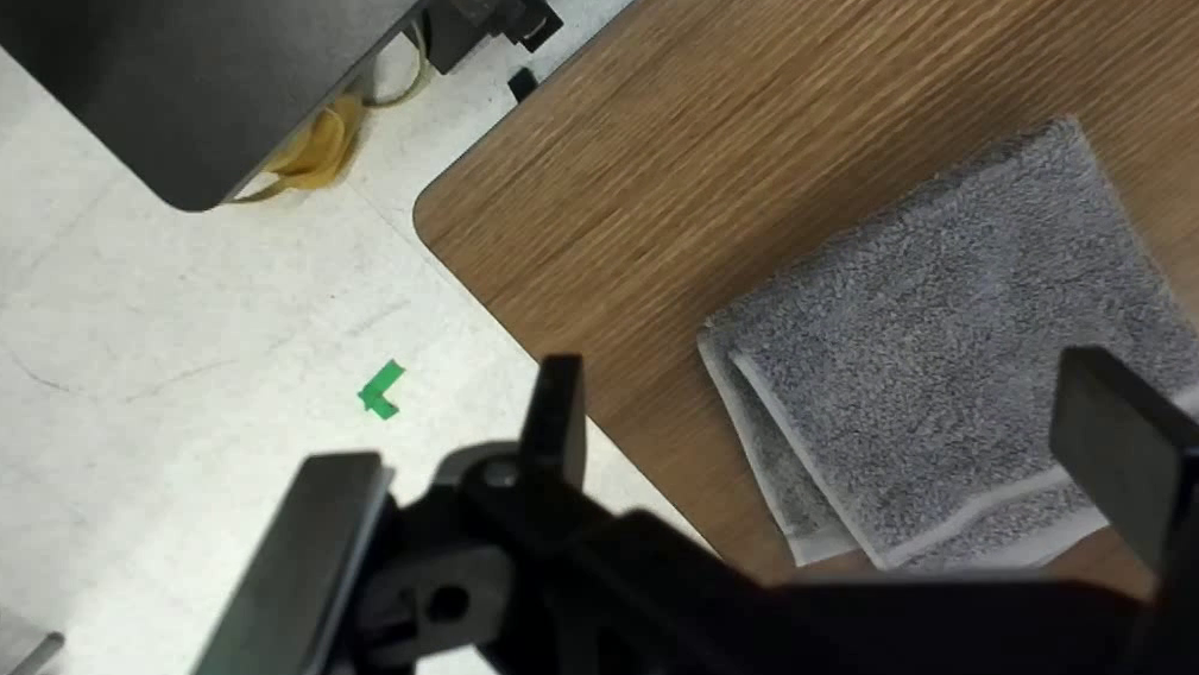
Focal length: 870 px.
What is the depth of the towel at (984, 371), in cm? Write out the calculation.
True span ≈ 19.8 cm
Opposite edges: (765, 499), (1158, 271)
Apparent span = √((1158 − 765)² + (499 − 271)²) = 454 px
Depth = focal length × true span ÷ apparent span = 870 × 19.8 ÷ 454 = 37.9 cm
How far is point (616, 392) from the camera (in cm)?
39.5
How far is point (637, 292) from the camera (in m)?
0.381
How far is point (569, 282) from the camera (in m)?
0.379
